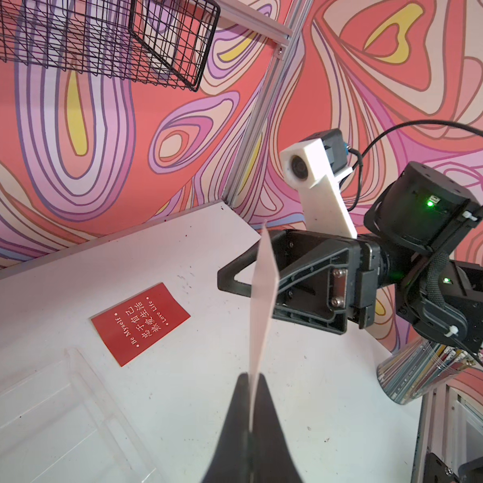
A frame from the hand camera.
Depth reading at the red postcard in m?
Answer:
0.479 meters
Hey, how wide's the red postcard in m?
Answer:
0.092 meters
